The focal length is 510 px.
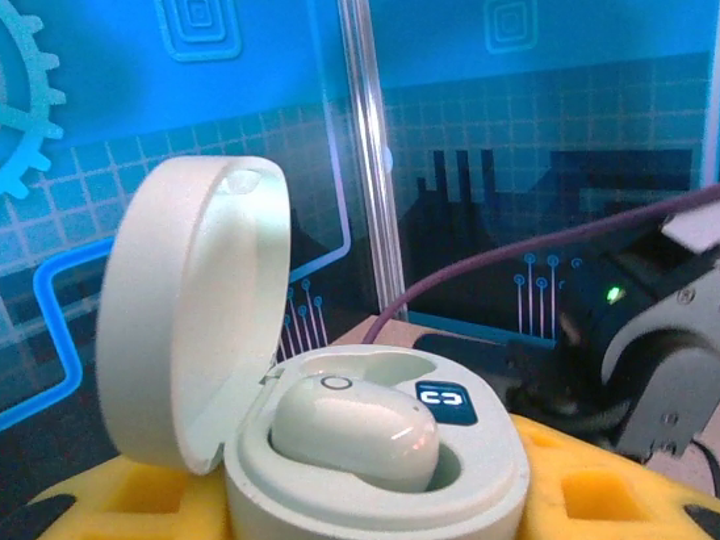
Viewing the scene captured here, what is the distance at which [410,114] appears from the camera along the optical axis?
830mm

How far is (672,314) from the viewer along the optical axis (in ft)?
0.65

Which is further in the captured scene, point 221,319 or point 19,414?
point 19,414

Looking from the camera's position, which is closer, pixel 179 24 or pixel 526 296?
pixel 179 24

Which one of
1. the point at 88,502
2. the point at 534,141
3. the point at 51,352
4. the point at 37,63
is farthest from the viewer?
the point at 534,141

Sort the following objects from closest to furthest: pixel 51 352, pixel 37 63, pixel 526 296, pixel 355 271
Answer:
pixel 37 63
pixel 51 352
pixel 526 296
pixel 355 271

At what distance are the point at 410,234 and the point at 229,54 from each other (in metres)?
0.43

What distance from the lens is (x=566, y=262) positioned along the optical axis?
0.75m

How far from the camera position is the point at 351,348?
98 mm

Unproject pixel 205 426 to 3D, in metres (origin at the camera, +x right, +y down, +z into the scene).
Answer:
(-0.020, 0.020, 0.066)

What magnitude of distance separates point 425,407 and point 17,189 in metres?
0.58

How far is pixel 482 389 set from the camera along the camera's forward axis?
3.15 inches

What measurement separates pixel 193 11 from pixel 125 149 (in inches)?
7.78

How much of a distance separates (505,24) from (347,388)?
2.432 feet

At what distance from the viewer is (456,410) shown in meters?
0.07

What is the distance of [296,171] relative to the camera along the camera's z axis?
0.79 meters

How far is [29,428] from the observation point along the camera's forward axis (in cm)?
55.1

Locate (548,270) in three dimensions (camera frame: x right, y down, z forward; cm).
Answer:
(28.9, 0.0, 77.6)

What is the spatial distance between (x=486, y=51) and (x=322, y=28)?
0.850 feet

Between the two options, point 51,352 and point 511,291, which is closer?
point 51,352

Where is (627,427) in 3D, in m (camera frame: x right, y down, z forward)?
(0.108, 0.064, 0.205)

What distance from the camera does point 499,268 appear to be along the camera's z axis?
0.83 meters

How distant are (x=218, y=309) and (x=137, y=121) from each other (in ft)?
1.97
